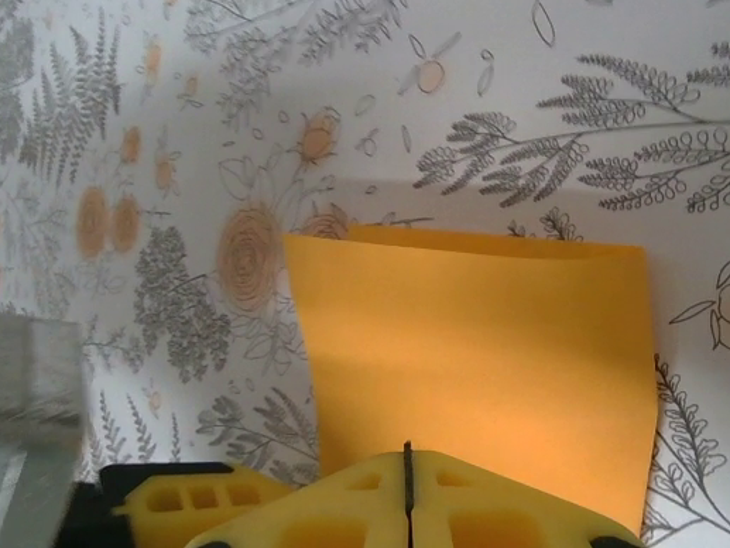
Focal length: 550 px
**What depth would a depth sensor at the camera report for the flowered table at (582, 71)? Reply in plain English.**
Around 0.126 m.

**Looking at this photo, what's the depth of the sheet at (469, 355)? Reply in plain English.**
Close to 0.133 m.

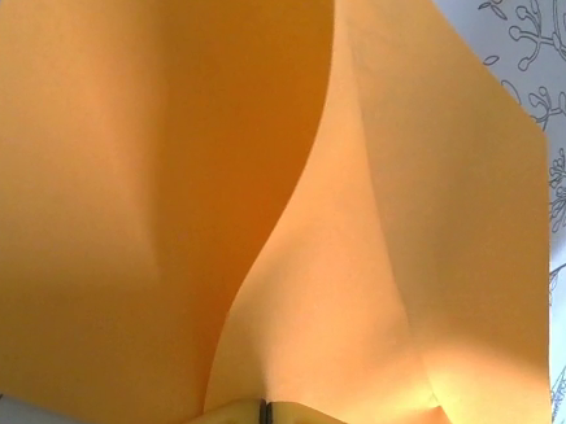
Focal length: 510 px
**What depth would a depth sensor at the camera report for the spot at (14, 44)? Reply in plain English.**
Around 0.059 m.

**Looking at this photo, what's the depth of the sheet at (96, 189)? Reply in plain English.**
Close to 0.067 m.

